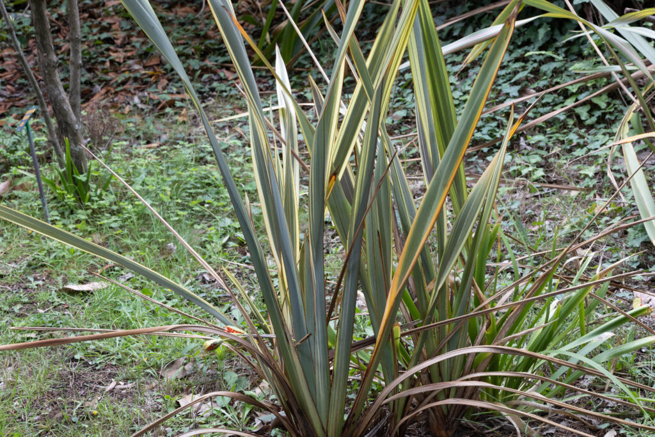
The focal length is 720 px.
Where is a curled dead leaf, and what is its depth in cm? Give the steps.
Position in the image: (84, 287)
Edge pixels: (59, 290), (109, 285)
Span in pixels = √((109 − 59)² + (290 − 285)²) = 50 px
Real span ≈ 14.4 cm
Distance from the camera = focal length × real span ÷ span in pixels = 720 × 14.4 ÷ 50 = 207.4 cm
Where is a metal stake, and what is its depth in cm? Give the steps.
Position in the image: (34, 160)
Edge pixels: (25, 114), (48, 222)
Span in pixels = √((48 − 25)² + (222 − 114)²) = 110 px
Real span ≈ 34.2 cm
Distance from the camera = focal length × real span ÷ span in pixels = 720 × 34.2 ÷ 110 = 223.9 cm
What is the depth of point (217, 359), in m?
1.789
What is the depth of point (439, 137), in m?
1.340
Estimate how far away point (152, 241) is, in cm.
235.8
